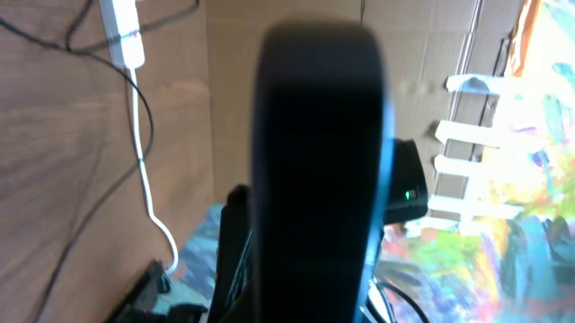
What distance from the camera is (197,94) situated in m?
0.823

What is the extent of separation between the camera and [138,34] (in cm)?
49.4

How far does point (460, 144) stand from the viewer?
90.0cm

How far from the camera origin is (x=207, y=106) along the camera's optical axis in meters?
0.908

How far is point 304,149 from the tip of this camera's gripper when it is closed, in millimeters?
58

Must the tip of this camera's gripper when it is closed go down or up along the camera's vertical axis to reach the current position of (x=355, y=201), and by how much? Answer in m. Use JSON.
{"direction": "up", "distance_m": 0.027}

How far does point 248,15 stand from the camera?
33.15 inches

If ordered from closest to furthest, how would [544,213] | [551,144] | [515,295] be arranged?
[551,144]
[544,213]
[515,295]

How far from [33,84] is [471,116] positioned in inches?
39.45

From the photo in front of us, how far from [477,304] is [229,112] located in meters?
1.162

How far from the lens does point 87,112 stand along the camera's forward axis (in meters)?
0.426

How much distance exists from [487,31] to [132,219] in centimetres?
99.6

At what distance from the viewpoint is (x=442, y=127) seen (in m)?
0.890

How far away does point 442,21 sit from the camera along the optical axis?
31.40 inches

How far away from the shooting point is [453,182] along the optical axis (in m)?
0.945

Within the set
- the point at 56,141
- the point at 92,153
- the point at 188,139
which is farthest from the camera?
the point at 188,139

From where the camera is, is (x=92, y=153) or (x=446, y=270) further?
(x=446, y=270)

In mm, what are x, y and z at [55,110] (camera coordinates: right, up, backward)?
(-301, 66, -373)

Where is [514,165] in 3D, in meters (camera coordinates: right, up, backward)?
(0.711, -0.011, -0.909)

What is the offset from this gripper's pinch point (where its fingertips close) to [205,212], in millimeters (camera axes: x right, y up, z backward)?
(-269, -130, -856)

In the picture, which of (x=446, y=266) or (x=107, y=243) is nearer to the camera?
(x=107, y=243)

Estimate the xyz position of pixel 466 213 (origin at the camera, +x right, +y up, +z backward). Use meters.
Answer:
(0.603, -0.176, -0.979)

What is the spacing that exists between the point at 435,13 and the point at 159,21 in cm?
70.6

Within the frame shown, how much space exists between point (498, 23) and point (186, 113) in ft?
2.873

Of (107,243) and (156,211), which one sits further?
(156,211)

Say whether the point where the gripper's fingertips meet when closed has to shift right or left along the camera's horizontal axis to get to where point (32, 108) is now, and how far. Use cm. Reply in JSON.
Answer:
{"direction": "left", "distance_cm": 30.2}

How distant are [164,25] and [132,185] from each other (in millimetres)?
347
